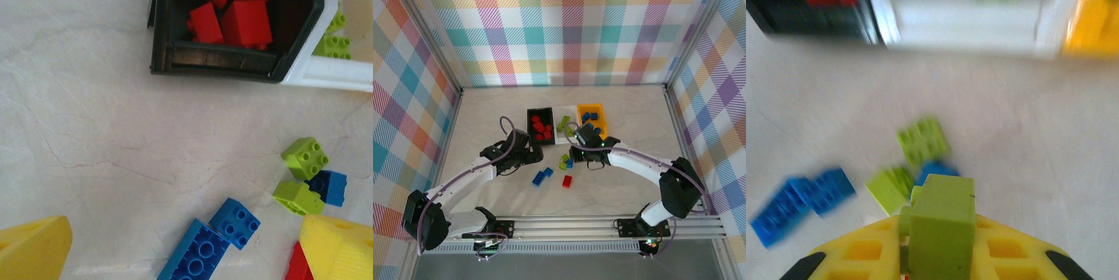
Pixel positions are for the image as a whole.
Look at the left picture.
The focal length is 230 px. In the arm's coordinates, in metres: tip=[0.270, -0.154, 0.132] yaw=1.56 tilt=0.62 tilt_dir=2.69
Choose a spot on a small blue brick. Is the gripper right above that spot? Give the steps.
Small blue brick: at (333, 186)
Going straight down, the gripper lands at: (147, 193)
Error right in the image ≈ 0.171 m
Error up in the image ≈ 0.002 m
Image right, in the arm's axes = (cos(yaw), sin(yaw)) = (cos(1.56), sin(1.56)) = (0.011, 1.000)
Image up, in the arm's axes = (-sin(yaw), cos(yaw)) = (-1.000, 0.011)
Move = error right * image right + error up * image up = 0.171 * (0.011, 1.000) + 0.002 * (-1.000, 0.011) = (0.000, 0.171) m
Goal = tip + move = (0.270, -0.154) + (0.000, 0.171) = (0.270, 0.017) m
Length of the move = sqrt(0.000^2 + 0.171^2) = 0.171 m
Lined up (within 0.02 m)? 0.171 >= 0.02, so no
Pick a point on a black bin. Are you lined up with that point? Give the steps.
Black bin: at (233, 58)
Going straight down, the gripper lands at: (147, 193)
Error right in the image ≈ 0.064 m
Error up in the image ≈ 0.110 m
Image right, in the arm's axes = (cos(yaw), sin(yaw)) = (cos(1.56), sin(1.56)) = (0.011, 1.000)
Image up, in the arm's axes = (-sin(yaw), cos(yaw)) = (-1.000, 0.011)
Move = error right * image right + error up * image up = 0.064 * (0.011, 1.000) + 0.110 * (-1.000, 0.011) = (-0.109, 0.065) m
Goal = tip + move = (0.270, -0.154) + (-0.109, 0.065) = (0.161, -0.089) m
Length of the move = sqrt((-0.109)^2 + 0.065^2) = 0.127 m
Lined up (within 0.02 m)? 0.127 >= 0.02, so no
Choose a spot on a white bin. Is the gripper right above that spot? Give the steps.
White bin: at (326, 74)
Going straight down, the gripper lands at: (147, 193)
Error right in the image ≈ 0.161 m
Error up in the image ≈ 0.106 m
Image right, in the arm's axes = (cos(yaw), sin(yaw)) = (cos(1.56), sin(1.56)) = (0.011, 1.000)
Image up, in the arm's axes = (-sin(yaw), cos(yaw)) = (-1.000, 0.011)
Move = error right * image right + error up * image up = 0.161 * (0.011, 1.000) + 0.106 * (-1.000, 0.011) = (-0.104, 0.162) m
Goal = tip + move = (0.270, -0.154) + (-0.104, 0.162) = (0.166, 0.008) m
Length of the move = sqrt((-0.104)^2 + 0.162^2) = 0.193 m
Lined up (within 0.02 m)? 0.193 >= 0.02, so no
